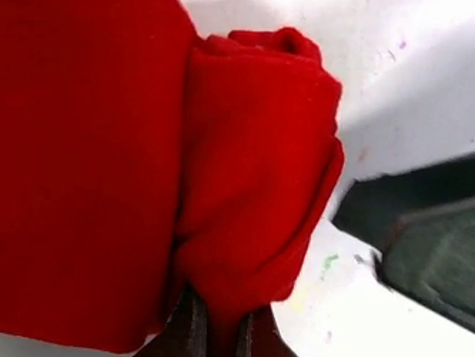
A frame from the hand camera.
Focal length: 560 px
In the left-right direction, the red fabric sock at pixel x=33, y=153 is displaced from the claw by 4 cm to the left.
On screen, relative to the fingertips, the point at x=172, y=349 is lower.
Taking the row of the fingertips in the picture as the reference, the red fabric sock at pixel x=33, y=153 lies above it.
